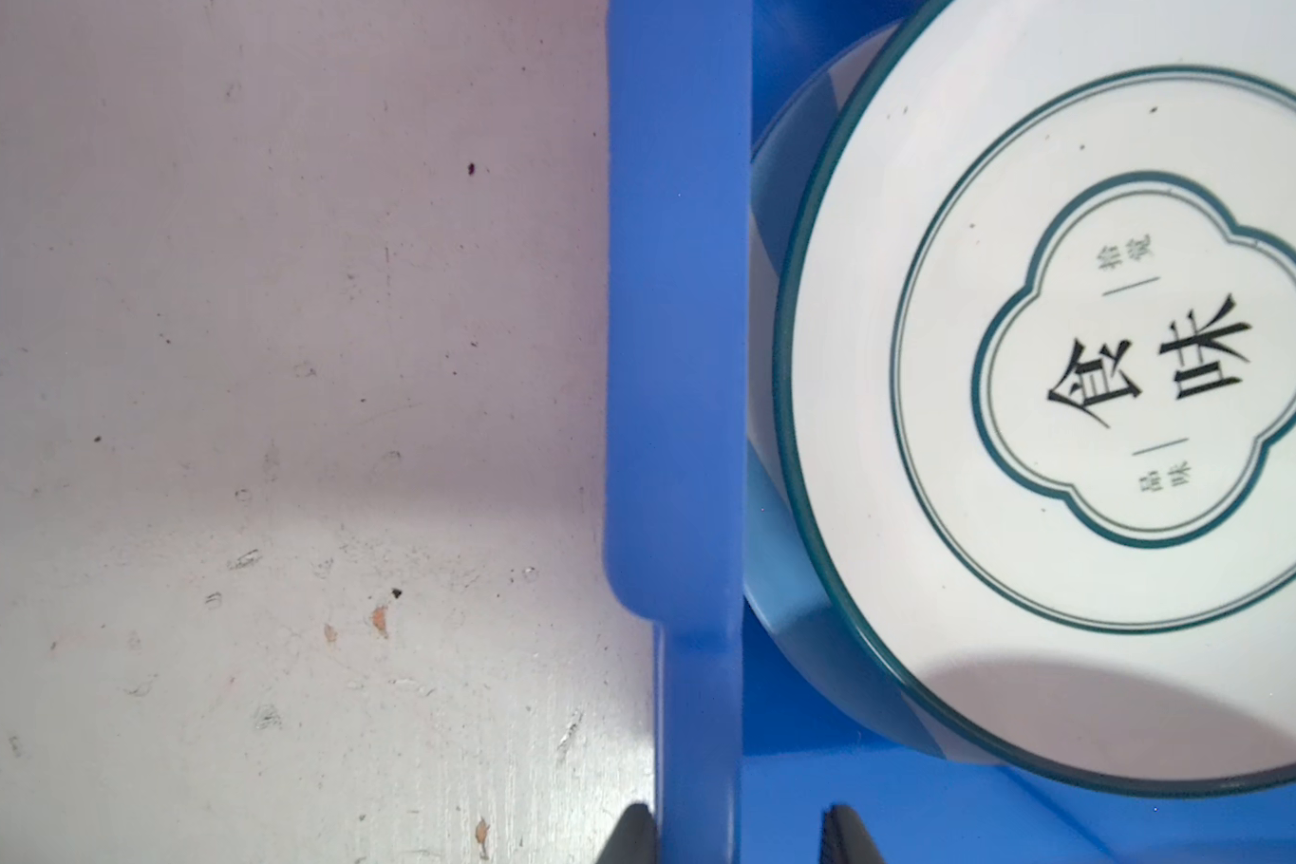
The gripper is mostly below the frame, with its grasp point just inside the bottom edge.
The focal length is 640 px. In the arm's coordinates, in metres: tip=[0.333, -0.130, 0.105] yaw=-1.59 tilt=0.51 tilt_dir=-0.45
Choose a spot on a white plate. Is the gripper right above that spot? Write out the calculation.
White plate: pixel (1205, 347)
Spot straight below the gripper: (732, 852)
Offset right in the picture: about 0.141 m
Offset up in the picture: about 0.084 m
Picture right, in the arm's axes = (cos(yaw), sin(yaw)) = (cos(-1.59), sin(-1.59)) = (-0.019, -1.000)
Picture up, in the arm's axes = (-sin(yaw), cos(yaw)) = (1.000, -0.019)
Move = offset right * picture right + offset up * picture up = 0.141 * (-0.019, -1.000) + 0.084 * (1.000, -0.019) = (0.081, -0.143) m
New position = tip + move = (0.333, -0.130) + (0.081, -0.143) = (0.414, -0.273) m
Length of the move = sqrt(0.081^2 + (-0.143)^2) = 0.164 m
Lined up (within 0.02 m)? 0.164 >= 0.02, so no
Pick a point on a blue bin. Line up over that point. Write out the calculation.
Blue bin: pixel (680, 319)
Spot straight below the gripper: (732, 852)
Offset right in the picture: about -0.008 m
Offset up in the picture: about 0.072 m
Picture right, in the arm's axes = (cos(yaw), sin(yaw)) = (cos(-1.59), sin(-1.59)) = (-0.019, -1.000)
Picture up, in the arm's axes = (-sin(yaw), cos(yaw)) = (1.000, -0.019)
Move = offset right * picture right + offset up * picture up = -0.008 * (-0.019, -1.000) + 0.072 * (1.000, -0.019) = (0.072, 0.007) m
New position = tip + move = (0.333, -0.130) + (0.072, 0.007) = (0.405, -0.123) m
Length of the move = sqrt(0.072^2 + 0.007^2) = 0.072 m
Lined up before moving (within 0.02 m)? 0.072 >= 0.02, so no
